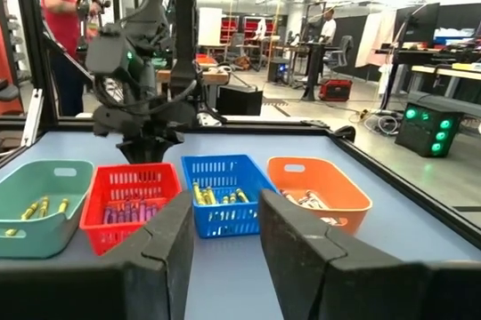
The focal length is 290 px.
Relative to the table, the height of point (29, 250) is 0.021 m.
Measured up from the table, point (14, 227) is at 0.055 m.
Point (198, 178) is 0.019 m above the table.
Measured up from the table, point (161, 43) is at 0.221 m.
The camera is 0.241 m above the table.
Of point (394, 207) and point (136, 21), point (136, 21) is higher.
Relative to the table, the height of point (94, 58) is 0.201 m.
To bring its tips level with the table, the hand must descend 0.180 m.
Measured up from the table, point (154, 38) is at 0.227 m.
